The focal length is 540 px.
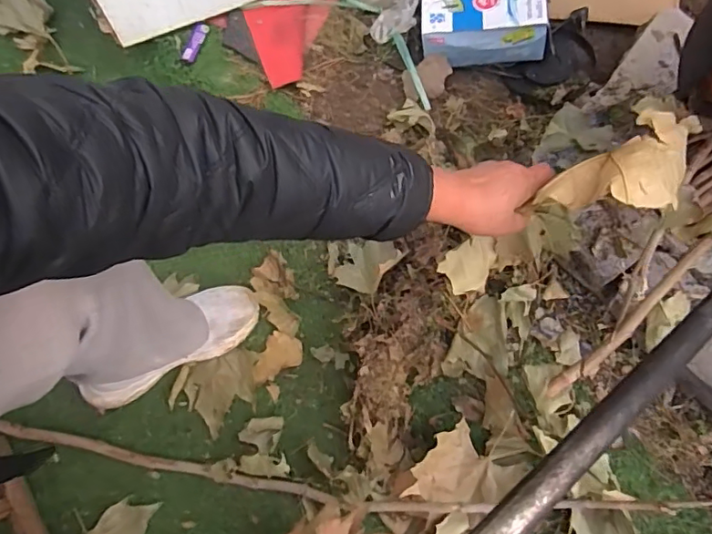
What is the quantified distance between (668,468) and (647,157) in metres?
0.480

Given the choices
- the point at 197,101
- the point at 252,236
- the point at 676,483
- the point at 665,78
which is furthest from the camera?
the point at 665,78

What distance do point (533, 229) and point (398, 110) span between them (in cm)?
37.6

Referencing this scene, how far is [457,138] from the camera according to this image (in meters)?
0.875

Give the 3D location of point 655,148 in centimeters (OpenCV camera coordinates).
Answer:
(26.8, -10.5, 46.3)

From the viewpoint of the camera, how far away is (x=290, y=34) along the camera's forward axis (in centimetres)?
92.5

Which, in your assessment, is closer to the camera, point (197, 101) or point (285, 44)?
point (197, 101)

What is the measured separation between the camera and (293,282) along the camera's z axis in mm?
842

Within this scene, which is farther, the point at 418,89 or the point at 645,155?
the point at 418,89

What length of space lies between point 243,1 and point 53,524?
85.5 centimetres

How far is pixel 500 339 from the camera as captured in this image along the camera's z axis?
30.49 inches

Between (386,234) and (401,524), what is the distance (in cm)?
42.3

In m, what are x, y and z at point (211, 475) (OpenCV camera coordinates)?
(-0.201, 0.293, 0.773)

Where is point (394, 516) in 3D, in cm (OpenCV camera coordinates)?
(5.1, 32.9, 70.8)

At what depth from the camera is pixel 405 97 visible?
0.911 meters

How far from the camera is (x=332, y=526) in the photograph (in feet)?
1.995

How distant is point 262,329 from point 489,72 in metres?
0.569

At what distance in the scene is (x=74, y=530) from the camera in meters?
0.762

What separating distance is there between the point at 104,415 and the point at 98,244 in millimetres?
588

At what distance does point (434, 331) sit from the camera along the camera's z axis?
763 millimetres

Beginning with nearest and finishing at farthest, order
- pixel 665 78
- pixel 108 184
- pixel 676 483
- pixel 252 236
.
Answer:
pixel 108 184
pixel 252 236
pixel 676 483
pixel 665 78

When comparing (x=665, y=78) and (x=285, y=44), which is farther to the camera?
(x=285, y=44)

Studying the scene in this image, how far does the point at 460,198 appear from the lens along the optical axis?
0.492 m
